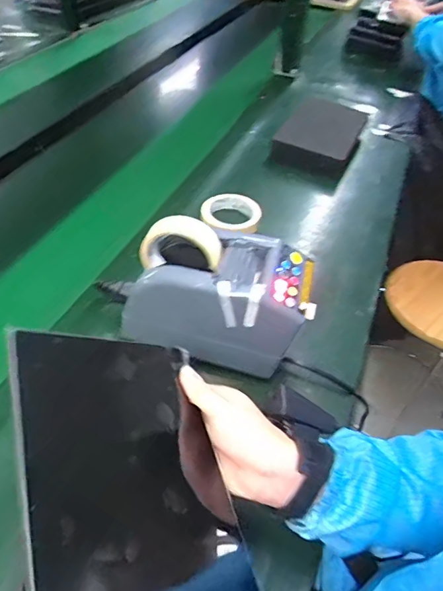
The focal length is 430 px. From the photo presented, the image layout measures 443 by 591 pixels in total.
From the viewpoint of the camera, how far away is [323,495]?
35.8 centimetres

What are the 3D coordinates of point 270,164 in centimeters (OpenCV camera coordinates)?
(10.2, -27.2, 90.2)

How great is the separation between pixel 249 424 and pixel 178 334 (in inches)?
6.62

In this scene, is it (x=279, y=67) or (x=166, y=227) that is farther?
(x=279, y=67)

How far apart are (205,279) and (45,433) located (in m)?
0.24

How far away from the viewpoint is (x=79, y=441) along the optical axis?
1.593 ft

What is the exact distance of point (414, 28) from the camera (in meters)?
1.20

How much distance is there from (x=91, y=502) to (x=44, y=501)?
0.161 ft

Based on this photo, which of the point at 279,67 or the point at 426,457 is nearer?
the point at 426,457

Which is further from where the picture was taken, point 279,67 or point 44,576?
point 279,67

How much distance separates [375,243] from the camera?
770 mm

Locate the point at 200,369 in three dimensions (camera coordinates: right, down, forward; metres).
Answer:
(-0.027, 0.093, 0.544)

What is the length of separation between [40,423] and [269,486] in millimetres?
264

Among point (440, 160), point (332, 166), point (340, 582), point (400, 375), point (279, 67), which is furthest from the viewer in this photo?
point (400, 375)

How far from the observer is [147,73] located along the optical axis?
1.34m

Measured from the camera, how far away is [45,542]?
1.440 feet

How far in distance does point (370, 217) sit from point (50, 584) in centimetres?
72.3

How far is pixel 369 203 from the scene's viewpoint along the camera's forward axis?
2.693 ft

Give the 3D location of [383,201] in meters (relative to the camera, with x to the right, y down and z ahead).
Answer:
(0.314, -0.182, 0.840)

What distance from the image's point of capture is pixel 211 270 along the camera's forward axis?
0.48m

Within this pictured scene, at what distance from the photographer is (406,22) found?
1.25 metres

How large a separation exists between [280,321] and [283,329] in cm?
1.3

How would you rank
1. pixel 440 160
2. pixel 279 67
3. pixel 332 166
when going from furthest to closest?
pixel 279 67 > pixel 440 160 > pixel 332 166
